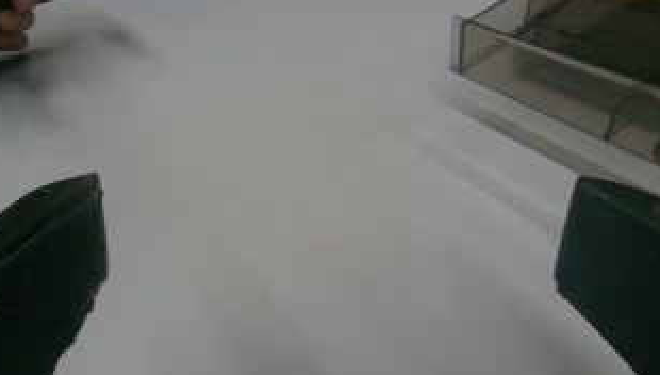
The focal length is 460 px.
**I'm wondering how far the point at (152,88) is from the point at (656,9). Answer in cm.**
29.4 centimeters.

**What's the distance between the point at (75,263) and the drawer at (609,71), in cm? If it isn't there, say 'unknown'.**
18.6 centimeters.

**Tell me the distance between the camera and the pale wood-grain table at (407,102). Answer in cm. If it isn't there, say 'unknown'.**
unknown

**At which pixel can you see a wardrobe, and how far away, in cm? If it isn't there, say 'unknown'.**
unknown

